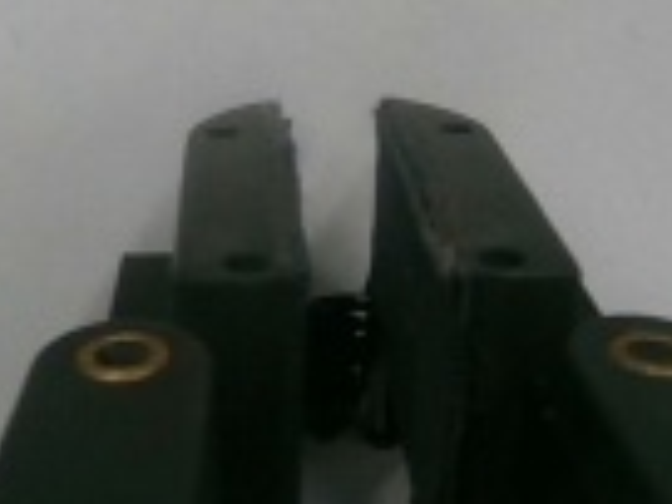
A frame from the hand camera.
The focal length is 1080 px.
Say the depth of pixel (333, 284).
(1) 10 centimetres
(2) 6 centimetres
1
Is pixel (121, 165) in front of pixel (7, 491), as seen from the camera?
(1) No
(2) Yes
1
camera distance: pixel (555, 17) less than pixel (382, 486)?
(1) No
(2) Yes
1
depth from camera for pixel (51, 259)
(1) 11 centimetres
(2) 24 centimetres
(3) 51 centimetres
1
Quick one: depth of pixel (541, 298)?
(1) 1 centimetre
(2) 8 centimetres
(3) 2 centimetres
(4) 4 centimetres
2
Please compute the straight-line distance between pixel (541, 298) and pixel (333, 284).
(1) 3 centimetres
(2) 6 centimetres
1
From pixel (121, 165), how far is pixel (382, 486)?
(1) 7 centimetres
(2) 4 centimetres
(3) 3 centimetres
2
